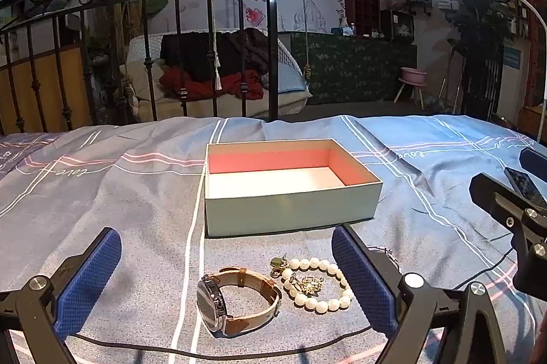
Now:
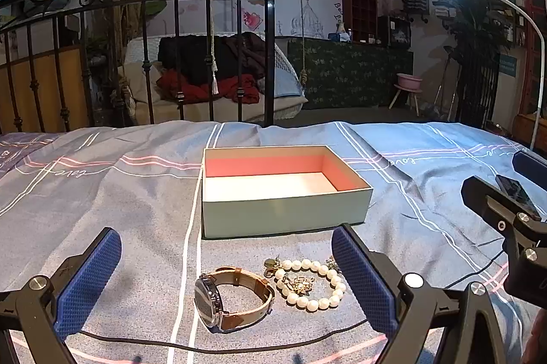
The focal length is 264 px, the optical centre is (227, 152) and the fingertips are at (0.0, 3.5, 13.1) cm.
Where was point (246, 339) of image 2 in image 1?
[252, 344]
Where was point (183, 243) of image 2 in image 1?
[185, 242]
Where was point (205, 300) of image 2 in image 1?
[208, 302]
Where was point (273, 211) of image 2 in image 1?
[280, 208]
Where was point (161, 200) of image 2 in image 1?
[163, 198]
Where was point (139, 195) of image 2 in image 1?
[141, 193]
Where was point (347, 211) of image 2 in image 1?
[356, 206]
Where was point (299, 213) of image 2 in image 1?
[306, 209]
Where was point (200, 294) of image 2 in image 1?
[203, 296]
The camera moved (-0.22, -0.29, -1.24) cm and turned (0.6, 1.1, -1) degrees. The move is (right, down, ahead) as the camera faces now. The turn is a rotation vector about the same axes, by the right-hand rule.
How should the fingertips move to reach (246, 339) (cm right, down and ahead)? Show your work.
In image 1: (252, 344)
Lens distortion: too large to triangulate
Depth ≈ 15.3 cm
Right of the camera ≈ 1.4 cm
Down from the camera ≈ 13.4 cm
From the fingertips = (right, down, depth) - fingertips = (1.4, 13.4, 15.3) - (0.0, 3.5, 13.1) = (1.4, 9.9, 2.2) cm
Between the fingers? no
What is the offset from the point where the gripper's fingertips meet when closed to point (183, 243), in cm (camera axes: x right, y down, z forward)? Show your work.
In image 1: (185, 242)
Lens distortion: small
Without the rotation = (185, 242) rotated by (-0.6, -1.1, 1) degrees = (178, 245)
Shift in x = 178 - 183 = -5 px, too small to triangulate
Depth ≈ 26.0 cm
Right of the camera ≈ -4.5 cm
Down from the camera ≈ 9.5 cm
From the fingertips = (right, down, depth) - fingertips = (-4.5, 9.5, 26.0) - (0.0, 3.5, 13.1) = (-4.5, 6.0, 12.9) cm
Between the fingers? no
